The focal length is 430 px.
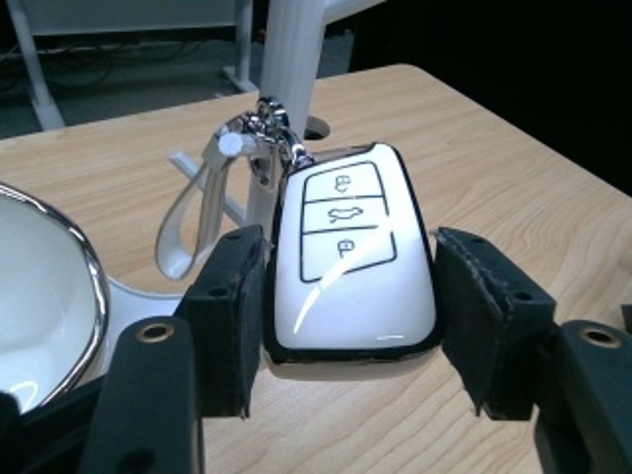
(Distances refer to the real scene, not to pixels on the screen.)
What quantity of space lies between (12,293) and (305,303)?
0.19 metres

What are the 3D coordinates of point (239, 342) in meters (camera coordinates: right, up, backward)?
(-0.013, -0.018, -0.073)

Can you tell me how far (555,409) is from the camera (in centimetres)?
6.7

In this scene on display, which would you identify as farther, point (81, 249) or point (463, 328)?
point (81, 249)

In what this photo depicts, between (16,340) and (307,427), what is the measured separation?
0.518 feet

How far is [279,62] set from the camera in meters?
0.14

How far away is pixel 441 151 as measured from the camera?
1.515ft

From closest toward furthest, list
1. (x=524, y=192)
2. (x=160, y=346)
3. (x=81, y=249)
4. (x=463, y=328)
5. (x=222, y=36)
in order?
(x=160, y=346), (x=463, y=328), (x=81, y=249), (x=524, y=192), (x=222, y=36)

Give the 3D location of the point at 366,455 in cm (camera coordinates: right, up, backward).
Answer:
(2.7, -11.6, -22.8)

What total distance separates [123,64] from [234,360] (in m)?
2.05

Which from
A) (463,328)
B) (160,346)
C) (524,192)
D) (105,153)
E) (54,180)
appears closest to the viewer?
(160,346)

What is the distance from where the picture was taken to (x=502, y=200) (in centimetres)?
41.5

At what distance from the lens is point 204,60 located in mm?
1959

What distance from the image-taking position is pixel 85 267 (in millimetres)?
186

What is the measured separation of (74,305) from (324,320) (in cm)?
17.8

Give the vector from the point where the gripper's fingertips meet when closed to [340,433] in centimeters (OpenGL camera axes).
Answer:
(0.5, -10.1, -12.0)

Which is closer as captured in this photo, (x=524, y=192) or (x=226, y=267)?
(x=226, y=267)

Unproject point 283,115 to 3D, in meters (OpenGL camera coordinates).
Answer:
(-0.011, 0.039, -0.137)

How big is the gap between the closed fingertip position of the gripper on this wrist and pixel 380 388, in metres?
0.17

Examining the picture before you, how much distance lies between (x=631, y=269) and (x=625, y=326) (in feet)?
0.27

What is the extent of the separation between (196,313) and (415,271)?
48mm

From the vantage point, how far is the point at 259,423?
0.23m

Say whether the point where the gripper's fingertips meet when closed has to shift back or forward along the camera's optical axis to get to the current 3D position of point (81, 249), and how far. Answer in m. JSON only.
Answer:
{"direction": "forward", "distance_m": 0.073}

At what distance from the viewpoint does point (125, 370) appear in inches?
2.28

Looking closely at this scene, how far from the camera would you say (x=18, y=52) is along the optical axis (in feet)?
5.38

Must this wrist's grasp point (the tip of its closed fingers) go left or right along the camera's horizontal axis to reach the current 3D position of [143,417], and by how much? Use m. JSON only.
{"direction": "left", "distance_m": 0.029}
